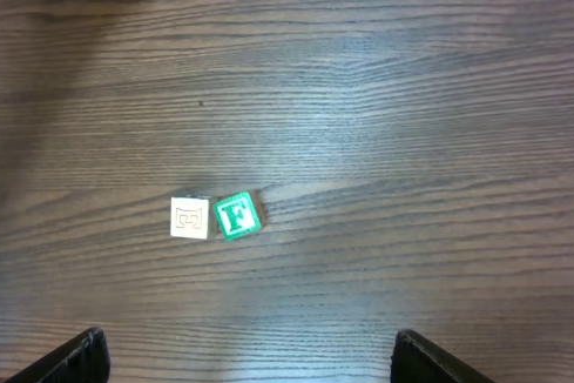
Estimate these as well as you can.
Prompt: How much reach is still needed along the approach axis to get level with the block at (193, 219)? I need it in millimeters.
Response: The forward distance from the fingertips along the tool axis to the block at (193, 219) is 190 millimeters.

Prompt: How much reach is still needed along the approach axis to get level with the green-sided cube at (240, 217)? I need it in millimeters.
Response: The forward distance from the fingertips along the tool axis to the green-sided cube at (240, 217) is 184 millimeters.

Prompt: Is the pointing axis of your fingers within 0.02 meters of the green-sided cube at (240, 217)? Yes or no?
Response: No.

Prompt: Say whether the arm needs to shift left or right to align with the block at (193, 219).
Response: To grasp the block at (193, 219), the jaws have to slide left.

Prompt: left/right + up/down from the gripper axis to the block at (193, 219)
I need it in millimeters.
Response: The in-plane displacement from the gripper axis to the block at (193, 219) amounts to 43 millimeters to the left and 56 millimeters down.

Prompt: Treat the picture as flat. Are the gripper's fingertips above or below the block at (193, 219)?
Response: The gripper's fingertips appear below the block at (193, 219) in the picture.

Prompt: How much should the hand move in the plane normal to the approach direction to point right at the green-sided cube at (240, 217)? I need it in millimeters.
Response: The in-plane displacement from the gripper axis to the green-sided cube at (240, 217) amounts to 7 millimeters to the left and 52 millimeters down.

